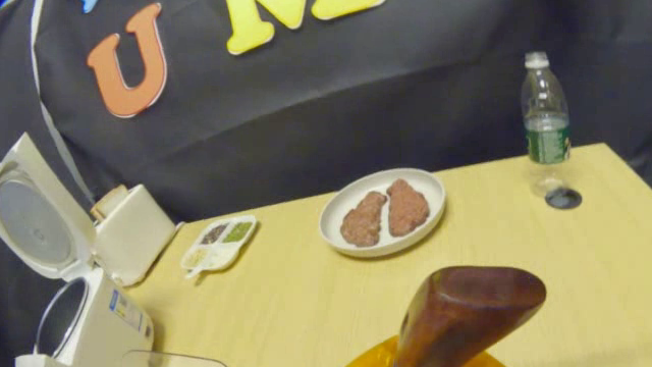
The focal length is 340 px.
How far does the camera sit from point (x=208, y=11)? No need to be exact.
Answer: 643 mm.
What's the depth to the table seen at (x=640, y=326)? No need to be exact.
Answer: 161 mm.
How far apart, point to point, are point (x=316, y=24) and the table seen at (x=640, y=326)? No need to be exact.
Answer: 748 mm.
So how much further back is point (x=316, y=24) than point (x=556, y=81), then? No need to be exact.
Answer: 294 mm.
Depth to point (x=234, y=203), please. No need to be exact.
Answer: 842 mm.
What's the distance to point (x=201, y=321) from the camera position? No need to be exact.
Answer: 457 mm.
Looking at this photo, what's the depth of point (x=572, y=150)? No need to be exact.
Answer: 452 mm.
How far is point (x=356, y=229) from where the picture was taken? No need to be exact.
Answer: 489 mm.
